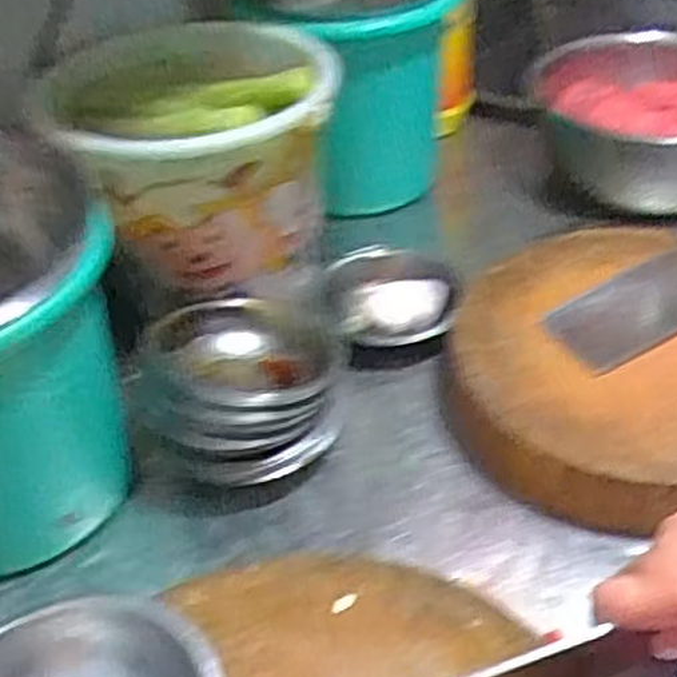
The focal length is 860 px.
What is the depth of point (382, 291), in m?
0.922
